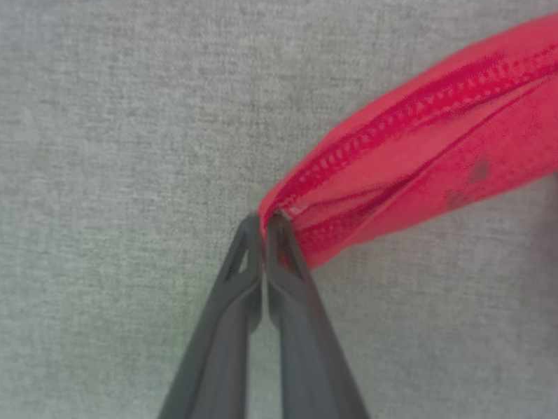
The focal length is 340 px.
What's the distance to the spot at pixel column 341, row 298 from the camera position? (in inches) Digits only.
4.1
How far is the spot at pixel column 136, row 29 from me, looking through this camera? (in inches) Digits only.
4.0
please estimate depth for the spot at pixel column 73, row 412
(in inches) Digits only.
4.5
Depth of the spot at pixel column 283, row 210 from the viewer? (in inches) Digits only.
3.8
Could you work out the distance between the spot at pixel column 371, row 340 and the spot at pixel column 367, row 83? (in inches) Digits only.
3.0
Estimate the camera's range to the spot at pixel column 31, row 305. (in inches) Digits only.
4.5
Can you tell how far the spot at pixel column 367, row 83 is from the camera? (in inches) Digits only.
3.8
